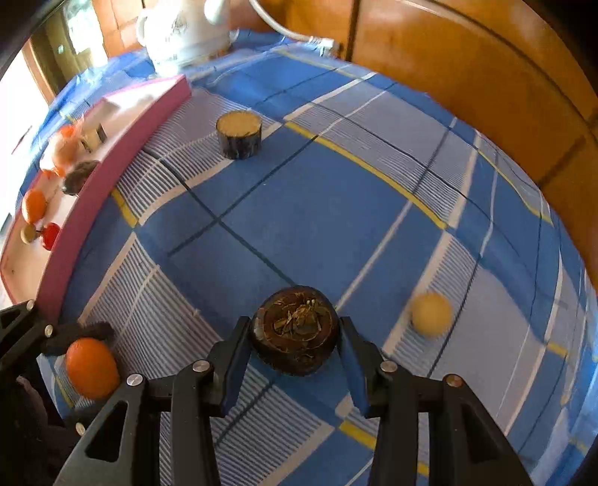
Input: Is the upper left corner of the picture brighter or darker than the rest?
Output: It is brighter, with washed-out light coming in on that side.
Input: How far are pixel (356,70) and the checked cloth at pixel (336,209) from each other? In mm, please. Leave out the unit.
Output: 260
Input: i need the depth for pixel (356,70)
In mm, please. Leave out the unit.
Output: 236
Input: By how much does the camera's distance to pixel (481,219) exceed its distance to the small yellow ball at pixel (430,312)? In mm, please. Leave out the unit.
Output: 40
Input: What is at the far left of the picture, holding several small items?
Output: A pink-sided tray
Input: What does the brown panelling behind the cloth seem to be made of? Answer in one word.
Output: Wood
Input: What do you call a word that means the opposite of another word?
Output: A word with the opposite meaning is called an antonym.
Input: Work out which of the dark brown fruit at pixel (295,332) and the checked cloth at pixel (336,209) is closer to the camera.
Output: dark brown fruit
